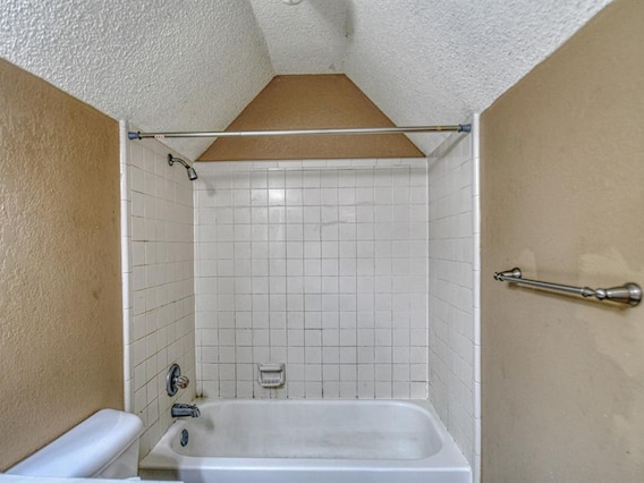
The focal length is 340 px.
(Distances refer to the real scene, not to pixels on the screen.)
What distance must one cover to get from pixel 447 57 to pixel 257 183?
1281mm

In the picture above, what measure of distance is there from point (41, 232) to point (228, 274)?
1.23 meters

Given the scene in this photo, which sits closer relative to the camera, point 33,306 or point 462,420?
point 33,306

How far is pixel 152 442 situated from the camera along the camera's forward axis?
1.53 m

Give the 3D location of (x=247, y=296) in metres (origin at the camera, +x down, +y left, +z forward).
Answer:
(0.35, 0.47, 2.12)

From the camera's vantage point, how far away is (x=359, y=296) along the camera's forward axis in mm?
2104

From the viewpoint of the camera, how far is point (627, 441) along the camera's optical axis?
0.66 meters

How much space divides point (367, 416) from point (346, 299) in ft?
2.36

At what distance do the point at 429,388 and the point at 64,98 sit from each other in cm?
224

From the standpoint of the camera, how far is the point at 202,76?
1.46 metres

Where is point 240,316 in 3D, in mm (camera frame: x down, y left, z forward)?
(479, 517, 2126)

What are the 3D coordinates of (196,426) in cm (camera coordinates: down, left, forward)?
(106, 72, 191)

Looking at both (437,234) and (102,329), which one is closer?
(102,329)

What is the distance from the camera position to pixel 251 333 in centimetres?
213

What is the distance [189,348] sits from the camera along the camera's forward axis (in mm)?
2035

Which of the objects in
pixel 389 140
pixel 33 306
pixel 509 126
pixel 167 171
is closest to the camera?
pixel 33 306

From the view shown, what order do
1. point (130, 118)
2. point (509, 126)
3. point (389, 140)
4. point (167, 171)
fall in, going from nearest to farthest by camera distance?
point (509, 126), point (130, 118), point (167, 171), point (389, 140)

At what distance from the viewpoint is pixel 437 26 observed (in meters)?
1.08

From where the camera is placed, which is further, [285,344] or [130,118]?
[285,344]

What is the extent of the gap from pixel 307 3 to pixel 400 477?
2020 millimetres

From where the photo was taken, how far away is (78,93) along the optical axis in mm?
1071

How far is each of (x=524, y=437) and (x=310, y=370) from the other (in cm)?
130

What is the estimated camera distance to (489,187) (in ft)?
4.20
